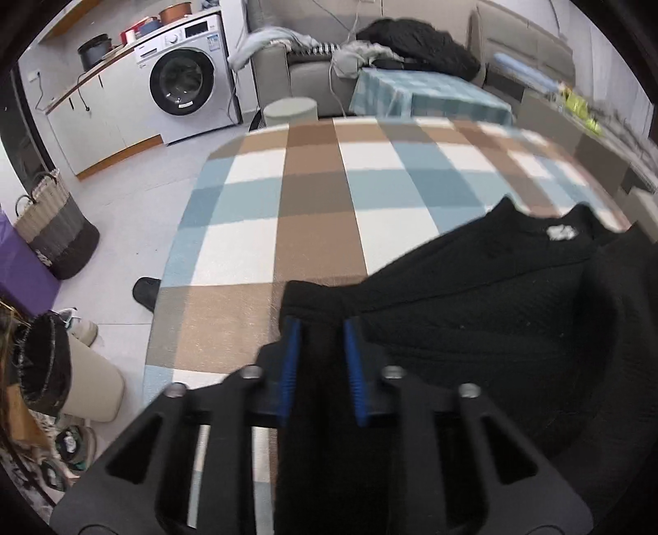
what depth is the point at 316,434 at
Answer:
11.2 cm
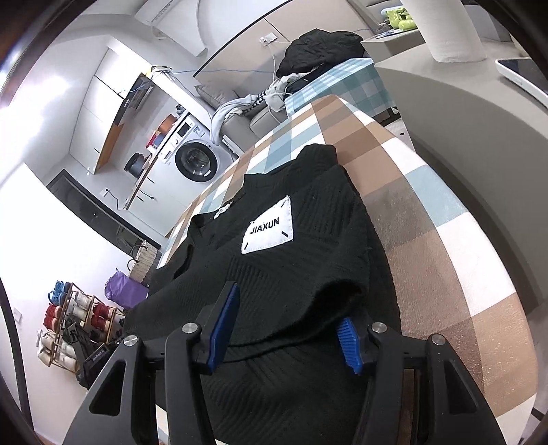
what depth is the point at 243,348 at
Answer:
14.3 cm
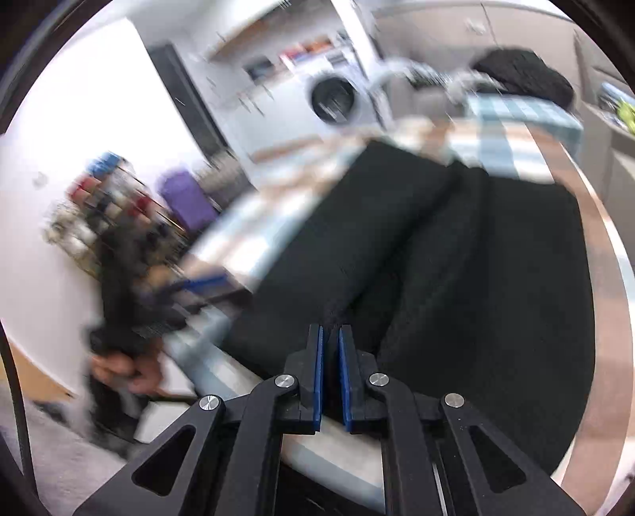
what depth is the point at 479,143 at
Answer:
35.5 cm
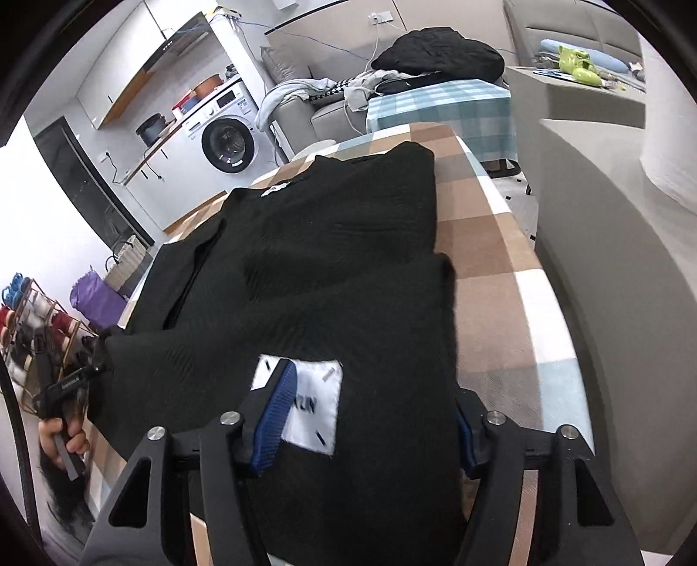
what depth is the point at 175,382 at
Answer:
18.2 cm
